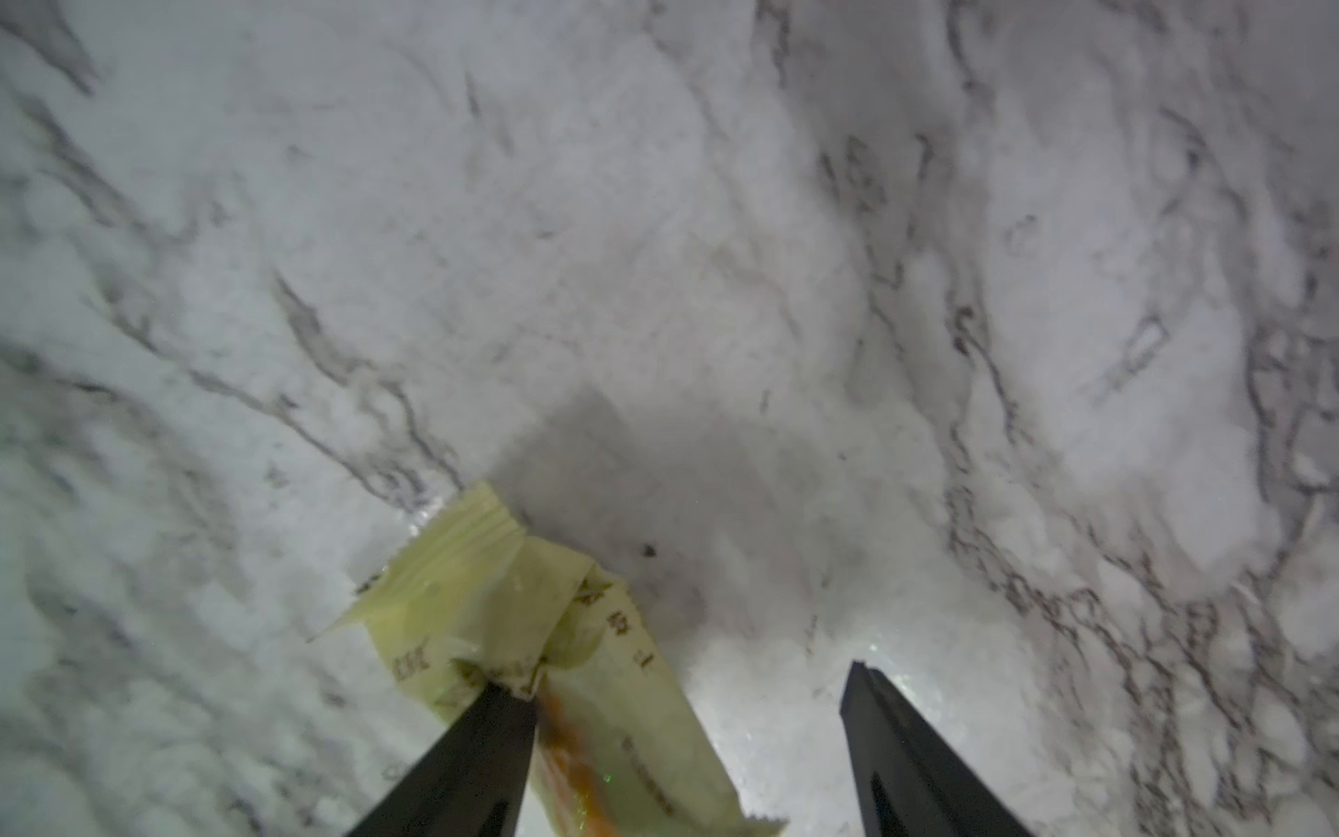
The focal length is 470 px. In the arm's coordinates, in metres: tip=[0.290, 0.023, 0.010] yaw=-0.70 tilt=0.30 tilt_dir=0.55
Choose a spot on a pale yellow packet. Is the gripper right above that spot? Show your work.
Pale yellow packet: at (485, 605)
Spot straight below the gripper: (682, 669)
Error right in the image ≈ -0.032 m
Error up in the image ≈ 0.028 m
Image right, in the arm's axes = (cos(yaw), sin(yaw)) = (cos(-0.70), sin(-0.70)) = (0.765, -0.644)
Image up, in the arm's axes = (-sin(yaw), cos(yaw)) = (0.644, 0.765)
Move = error right · image right + error up · image up = -0.032 · (0.765, -0.644) + 0.028 · (0.644, 0.765) = (-0.006, 0.042) m
Goal = tip + move = (0.290, 0.023) + (-0.006, 0.042) = (0.284, 0.065) m
Length of the move = √((-0.006)² + 0.042²) = 0.042 m
Lined up (within 0.02 m)? 0.042 ≥ 0.02, so no
